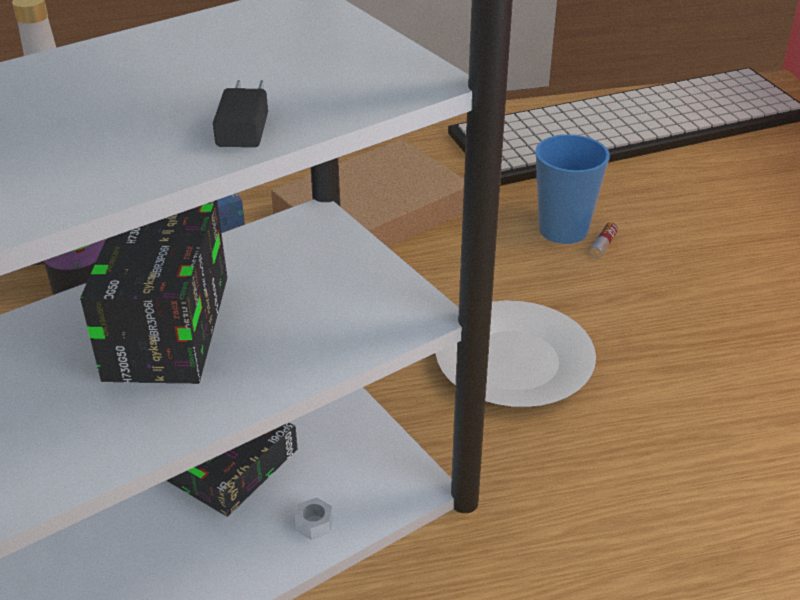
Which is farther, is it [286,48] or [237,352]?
[237,352]

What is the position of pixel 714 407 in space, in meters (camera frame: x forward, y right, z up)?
(0.889, 0.271, -0.093)

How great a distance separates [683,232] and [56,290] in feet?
2.110

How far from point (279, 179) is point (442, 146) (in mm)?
202

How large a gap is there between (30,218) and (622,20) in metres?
3.489

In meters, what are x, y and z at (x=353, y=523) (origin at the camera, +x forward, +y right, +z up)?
(0.777, -0.035, -0.168)

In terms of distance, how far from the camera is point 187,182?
506 millimetres

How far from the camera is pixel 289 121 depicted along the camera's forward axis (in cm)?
55.3

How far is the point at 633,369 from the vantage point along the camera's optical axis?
927mm

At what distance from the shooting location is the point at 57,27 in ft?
12.003

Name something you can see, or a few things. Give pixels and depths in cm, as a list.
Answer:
- nut (315, 526): 75.8 cm
- charger (241, 116): 52.4 cm

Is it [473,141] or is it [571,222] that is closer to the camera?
[473,141]

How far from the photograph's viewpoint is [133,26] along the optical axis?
12.019 feet

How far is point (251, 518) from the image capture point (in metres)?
0.781

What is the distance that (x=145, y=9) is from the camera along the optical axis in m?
3.780

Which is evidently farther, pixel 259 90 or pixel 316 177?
pixel 316 177

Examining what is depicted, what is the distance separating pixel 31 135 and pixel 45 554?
35.2 centimetres

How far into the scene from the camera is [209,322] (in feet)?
2.199
